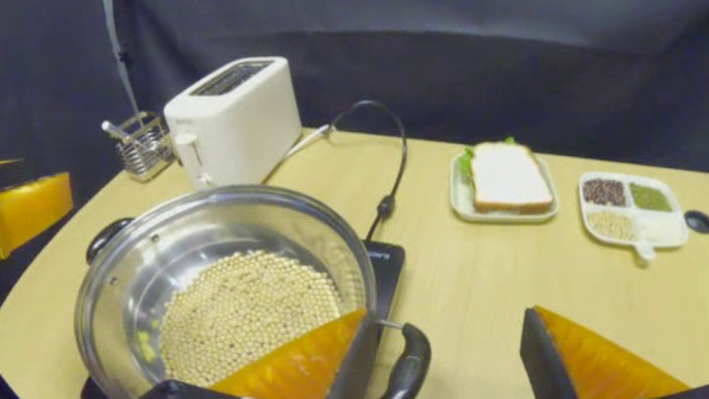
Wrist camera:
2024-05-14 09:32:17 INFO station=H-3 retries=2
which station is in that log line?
The station is H-3.
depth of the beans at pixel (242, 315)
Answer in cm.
Around 30.5 centimeters.
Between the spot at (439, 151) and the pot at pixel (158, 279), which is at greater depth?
The spot at (439, 151).
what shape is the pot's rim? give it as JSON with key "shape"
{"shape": "round"}
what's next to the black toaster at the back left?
The toaster is actually white, and there's a small metal wire basket next to it.
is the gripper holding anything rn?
nothing that I can see
